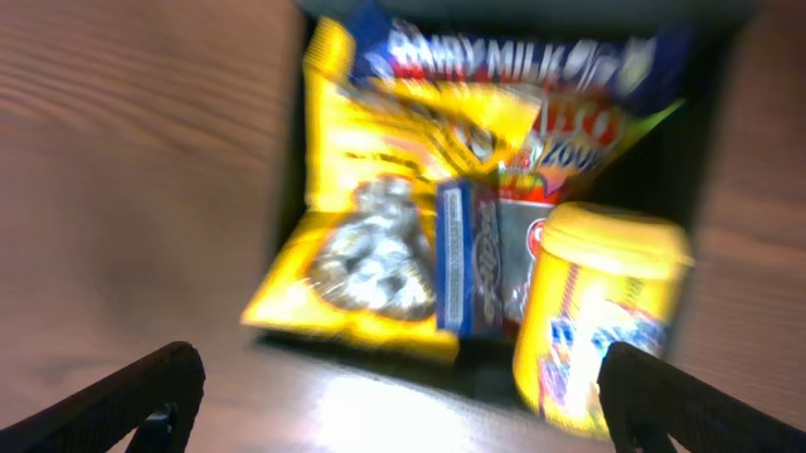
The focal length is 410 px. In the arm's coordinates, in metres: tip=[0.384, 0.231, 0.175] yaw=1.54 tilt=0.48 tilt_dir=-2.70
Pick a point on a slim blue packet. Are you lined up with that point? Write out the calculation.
Slim blue packet: pixel (456, 257)
Spot straight below the gripper: (451, 295)
Error right in the image ≈ 0.002 m
Error up in the image ≈ 0.018 m
Image right, in the arm's axes = (cos(yaw), sin(yaw)) = (cos(1.54), sin(1.54)) = (0.031, 1.000)
Image up, in the arm's axes = (-sin(yaw), cos(yaw)) = (-1.000, 0.031)
Move = error right × image right + error up × image up = 0.002 × (0.031, 1.000) + 0.018 × (-1.000, 0.031) = (-0.018, 0.003) m
Target = tip + move = (0.384, 0.231) + (-0.018, 0.003) = (0.366, 0.234) m
Distance to move = √((-0.018)² + 0.003²) = 0.018 m
Lined up (within 0.02 m)? 0.018 < 0.02, so yes
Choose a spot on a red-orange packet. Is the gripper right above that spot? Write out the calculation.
Red-orange packet: pixel (553, 139)
Spot straight below the gripper: (451, 295)
Error right in the image ≈ 0.050 m
Error up in the image ≈ 0.079 m
Image right, in the arm's axes = (cos(yaw), sin(yaw)) = (cos(1.54), sin(1.54)) = (0.031, 1.000)
Image up, in the arm's axes = (-sin(yaw), cos(yaw)) = (-1.000, 0.031)
Move = error right × image right + error up × image up = 0.050 × (0.031, 1.000) + 0.079 × (-1.000, 0.031) = (-0.077, 0.052) m
Target = tip + move = (0.384, 0.231) + (-0.077, 0.052) = (0.307, 0.283) m
Distance to move = √((-0.077)² + 0.052²) = 0.093 m
Lined up (within 0.02 m)? 0.093 ≥ 0.02, so no
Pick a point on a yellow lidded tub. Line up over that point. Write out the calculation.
Yellow lidded tub: pixel (605, 313)
Spot straight below the gripper: (451, 295)
Error right in the image ≈ 0.065 m
Error up in the image ≈ -0.001 m
Image right, in the arm's axes = (cos(yaw), sin(yaw)) = (cos(1.54), sin(1.54)) = (0.031, 1.000)
Image up, in the arm's axes = (-sin(yaw), cos(yaw)) = (-1.000, 0.031)
Move = error right × image right + error up × image up = 0.065 × (0.031, 1.000) + (-0.001) × (-1.000, 0.031) = (0.003, 0.065) m
Target = tip + move = (0.384, 0.231) + (0.003, 0.065) = (0.387, 0.296) m
Distance to move = √(0.003² + 0.065²) = 0.065 m
Lined up before moving (within 0.02 m)? 0.065 ≥ 0.02, so no
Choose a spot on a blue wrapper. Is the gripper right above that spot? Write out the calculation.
Blue wrapper: pixel (505, 57)
Spot straight below the gripper: (451, 295)
Error right in the image ≈ 0.025 m
Error up in the image ≈ 0.110 m
Image right, in the arm's axes = (cos(yaw), sin(yaw)) = (cos(1.54), sin(1.54)) = (0.031, 1.000)
Image up, in the arm's axes = (-sin(yaw), cos(yaw)) = (-1.000, 0.031)
Move = error right × image right + error up × image up = 0.025 × (0.031, 1.000) + 0.110 × (-1.000, 0.031) = (-0.109, 0.028) m
Target = tip + move = (0.384, 0.231) + (-0.109, 0.028) = (0.275, 0.259) m
Distance to move = √((-0.109)² + 0.028²) = 0.113 m
Lined up (within 0.02 m)? 0.113 ≥ 0.02, so no
